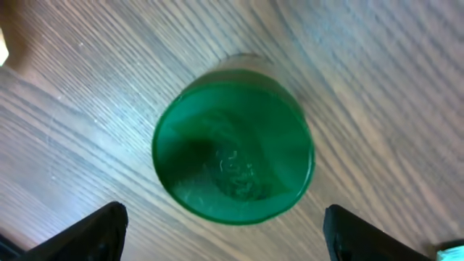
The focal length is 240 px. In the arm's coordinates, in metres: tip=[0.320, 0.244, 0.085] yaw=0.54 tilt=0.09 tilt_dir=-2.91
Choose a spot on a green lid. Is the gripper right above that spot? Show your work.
Green lid: pixel (214, 185)
Spot straight below the gripper: (230, 209)
Error right in the picture ≈ -0.006 m
Error up in the picture ≈ 0.012 m
Picture right, in the arm's axes = (cos(yaw), sin(yaw)) = (cos(0.54), sin(0.54)) = (0.858, 0.514)
Picture up, in the arm's axes = (-sin(yaw), cos(yaw)) = (-0.514, 0.858)
Move = error right × picture right + error up × picture up = -0.006 × (0.858, 0.514) + 0.012 × (-0.514, 0.858) = (-0.011, 0.007) m
New position = tip + move = (0.320, 0.244) + (-0.011, 0.007) = (0.309, 0.251) m
Distance to move = √((-0.011)² + 0.007²) = 0.013 m
Lined up (within 0.02 m)? 0.013 < 0.02, so yes
